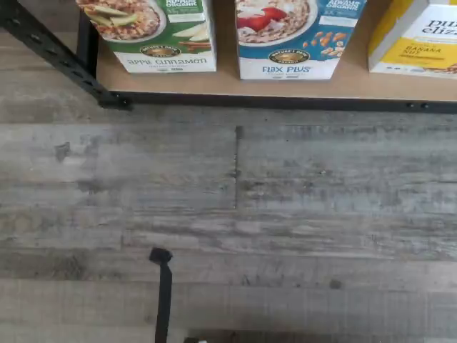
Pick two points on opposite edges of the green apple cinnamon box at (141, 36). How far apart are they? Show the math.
Actual span ≈ 12.8 cm
Endpoints: (101, 36), (213, 36)
Apparent span = 213 - 101 = 112 px
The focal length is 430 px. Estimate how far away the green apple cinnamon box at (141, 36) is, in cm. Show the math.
Depth = focal length · actual span / apparent span = 430 · 12.8 / 112 = 49.1 cm
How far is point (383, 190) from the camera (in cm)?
66.3
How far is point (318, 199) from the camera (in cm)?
66.7
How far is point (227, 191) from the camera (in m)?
0.675
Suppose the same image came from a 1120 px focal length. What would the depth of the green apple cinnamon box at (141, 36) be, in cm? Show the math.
Depth = focal length · actual span / apparent span = 1120 · 12.8 / 112 = 128.0 cm
